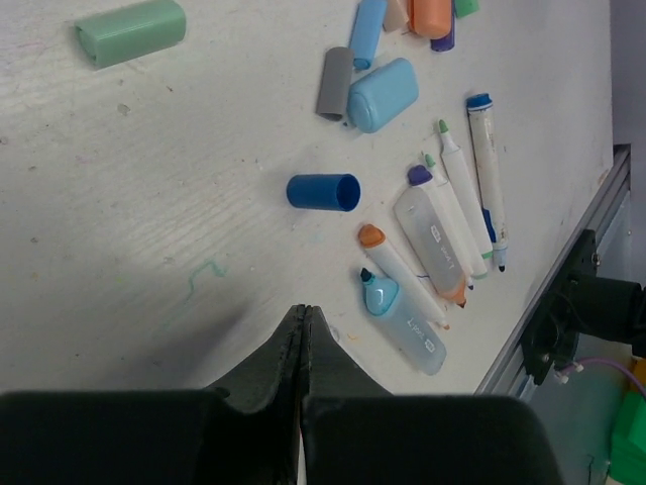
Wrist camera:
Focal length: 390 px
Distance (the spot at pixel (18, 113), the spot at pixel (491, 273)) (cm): 31
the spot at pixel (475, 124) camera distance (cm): 26
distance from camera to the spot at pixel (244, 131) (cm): 15
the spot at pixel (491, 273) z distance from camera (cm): 32
